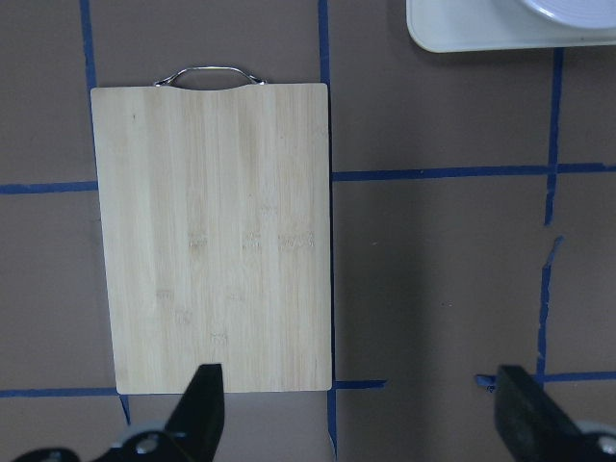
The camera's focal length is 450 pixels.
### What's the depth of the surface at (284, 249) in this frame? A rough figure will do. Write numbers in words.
forty-seven centimetres

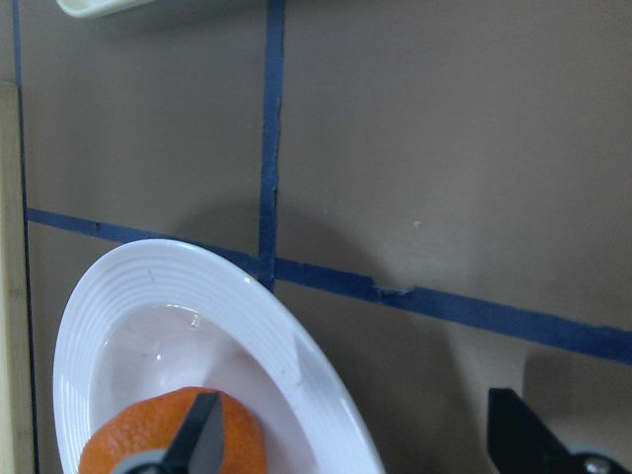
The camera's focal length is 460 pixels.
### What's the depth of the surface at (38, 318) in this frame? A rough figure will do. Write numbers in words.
thirty-five centimetres

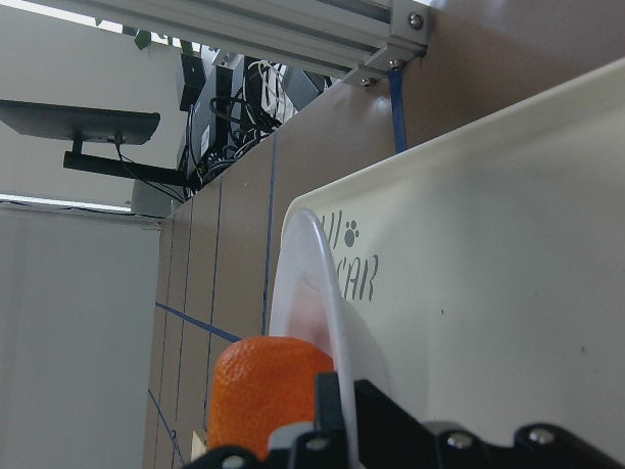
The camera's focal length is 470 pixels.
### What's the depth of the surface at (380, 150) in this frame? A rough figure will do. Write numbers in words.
thirty-one centimetres

